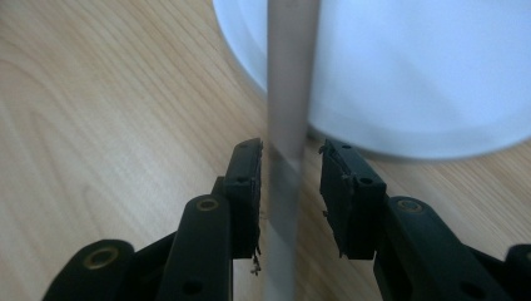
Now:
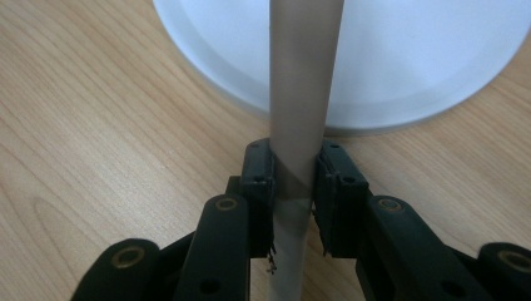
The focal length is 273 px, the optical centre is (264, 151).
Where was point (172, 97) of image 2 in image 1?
[224, 100]
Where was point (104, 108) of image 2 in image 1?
[157, 105]
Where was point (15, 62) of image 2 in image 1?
[77, 51]
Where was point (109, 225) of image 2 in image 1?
[154, 220]
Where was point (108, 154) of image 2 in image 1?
[157, 151]
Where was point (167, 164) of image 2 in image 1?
[214, 167]
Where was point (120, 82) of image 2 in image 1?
[175, 80]
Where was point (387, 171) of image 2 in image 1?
[435, 197]
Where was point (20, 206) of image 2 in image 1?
[71, 192]
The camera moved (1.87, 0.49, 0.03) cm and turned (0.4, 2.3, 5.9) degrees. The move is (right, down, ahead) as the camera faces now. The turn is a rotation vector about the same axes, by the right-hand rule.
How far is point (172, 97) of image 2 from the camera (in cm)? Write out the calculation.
In image 1: (224, 100)
Lens distortion: small
Corrected for the turn = (224, 100) rotated by (-0.4, -2.3, -5.9) degrees = (208, 107)
Parallax in x = 208 - 172 = 36 px
Pixels from centre = 208 - 264 = -56 px
Depth = (focal length × move right - pixels from centre × move ahead) / parallax = (273 × 1.87 - (-56) × 0.03) / 36 = (510.51 - (-1.68)) / 36 = 512.19 / 36 = 14.2 cm
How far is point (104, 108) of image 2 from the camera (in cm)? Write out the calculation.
In image 1: (157, 105)
Lens distortion: small
Corrected for the turn = (157, 105) rotated by (-0.4, -2.3, -5.9) degrees = (140, 118)
Parallax in x = 140 - 104 = 36 px
Pixels from centre = 140 - 264 = -124 px
Depth = (focal length × move right - pixels from centre × move ahead) / parallax = (273 × 1.87 - (-124) × 0.03) / 36 = (510.51 - (-3.72)) / 36 = 514.23 / 36 = 14.3 cm
